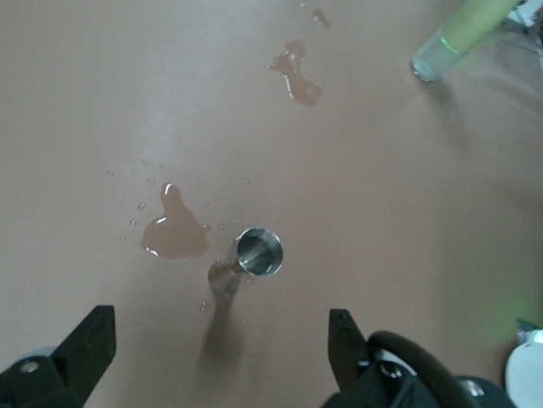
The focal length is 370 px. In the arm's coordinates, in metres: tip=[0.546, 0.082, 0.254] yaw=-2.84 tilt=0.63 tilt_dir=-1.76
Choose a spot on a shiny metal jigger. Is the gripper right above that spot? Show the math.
Shiny metal jigger: at (257, 253)
Where the gripper would land: (160, 351)
Gap right in the image ≈ 0.079 m
Gap up in the image ≈ 0.086 m
Image right, in the arm's axes = (cos(yaw), sin(yaw)) = (cos(-2.84), sin(-2.84)) = (-0.955, -0.297)
Image up, in the arm's axes = (-sin(yaw), cos(yaw)) = (0.297, -0.955)
Move = gap right · image right + gap up · image up = 0.079 · (-0.955, -0.297) + 0.086 · (0.297, -0.955) = (-0.050, -0.106) m
New position = tip + move = (0.546, 0.082) + (-0.050, -0.106) = (0.496, -0.024) m
Distance to move = √((-0.050)² + (-0.106)²) = 0.117 m
Lined up (within 0.02 m)? 0.117 ≥ 0.02, so no
